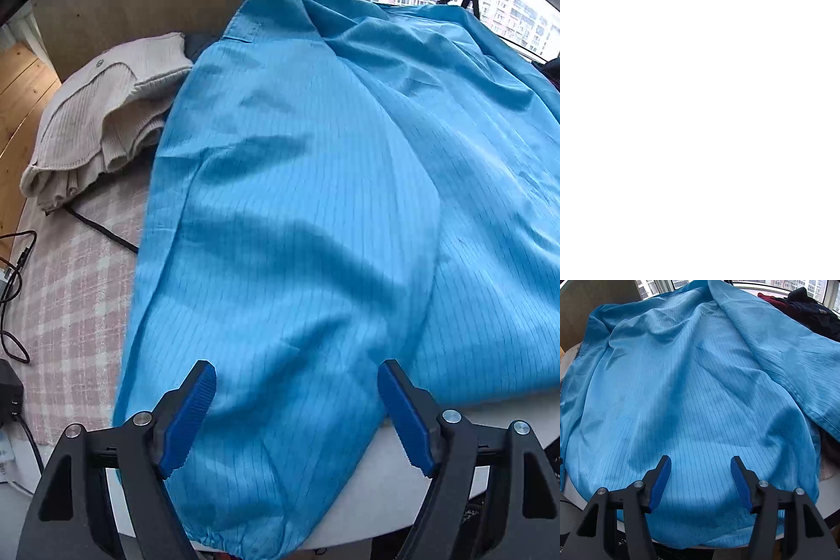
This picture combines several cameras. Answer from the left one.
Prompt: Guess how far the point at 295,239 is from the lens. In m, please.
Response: Its depth is about 0.149 metres.

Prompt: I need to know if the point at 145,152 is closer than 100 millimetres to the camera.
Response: Nope.

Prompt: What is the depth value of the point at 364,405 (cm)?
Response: Roughly 11.6 centimetres.

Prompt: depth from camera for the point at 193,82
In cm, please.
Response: Estimated at 17.7 centimetres.

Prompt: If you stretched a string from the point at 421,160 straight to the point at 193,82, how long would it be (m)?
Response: Just about 0.202 metres.

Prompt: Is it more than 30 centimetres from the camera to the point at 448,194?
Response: Nope.

